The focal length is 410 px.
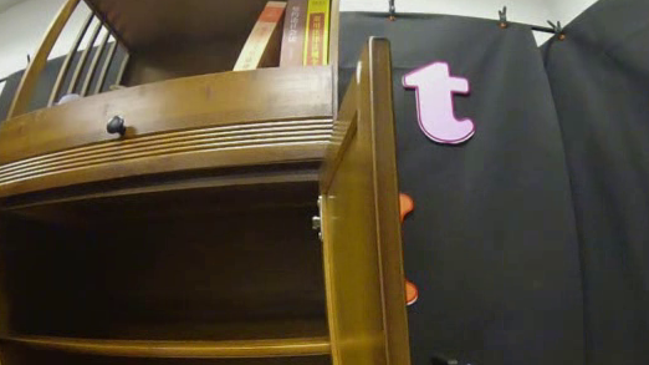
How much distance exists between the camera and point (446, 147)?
1.021 metres

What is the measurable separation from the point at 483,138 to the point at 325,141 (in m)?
0.706

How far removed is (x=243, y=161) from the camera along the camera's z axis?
1.523ft

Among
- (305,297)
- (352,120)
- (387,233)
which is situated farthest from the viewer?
(305,297)

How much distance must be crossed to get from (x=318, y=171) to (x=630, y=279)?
2.633 feet

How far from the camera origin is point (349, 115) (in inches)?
9.71

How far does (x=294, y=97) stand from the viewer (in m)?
0.494

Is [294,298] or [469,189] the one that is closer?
[294,298]

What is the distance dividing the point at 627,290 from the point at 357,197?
897 mm

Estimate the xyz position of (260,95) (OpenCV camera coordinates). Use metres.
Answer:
(-0.084, -0.127, 0.497)

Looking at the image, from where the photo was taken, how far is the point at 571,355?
31.76 inches

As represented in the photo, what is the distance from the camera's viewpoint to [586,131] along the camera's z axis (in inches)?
36.68

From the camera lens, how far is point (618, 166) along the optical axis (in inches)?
31.42

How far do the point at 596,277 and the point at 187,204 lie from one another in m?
0.987

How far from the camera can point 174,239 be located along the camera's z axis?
86.9cm

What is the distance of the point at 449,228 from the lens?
0.954 m

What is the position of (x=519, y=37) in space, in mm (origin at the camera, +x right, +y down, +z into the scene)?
(609, -580, 1145)

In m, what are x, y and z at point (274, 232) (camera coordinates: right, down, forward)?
(-0.111, 0.120, 0.859)

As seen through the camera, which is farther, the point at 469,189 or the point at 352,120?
the point at 469,189

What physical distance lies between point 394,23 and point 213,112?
0.918 m

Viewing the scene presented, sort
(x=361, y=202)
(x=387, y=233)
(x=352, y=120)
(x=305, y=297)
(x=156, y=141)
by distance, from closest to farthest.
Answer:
(x=387, y=233) < (x=361, y=202) < (x=352, y=120) < (x=156, y=141) < (x=305, y=297)

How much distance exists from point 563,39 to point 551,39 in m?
0.068

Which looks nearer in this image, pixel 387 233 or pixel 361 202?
pixel 387 233
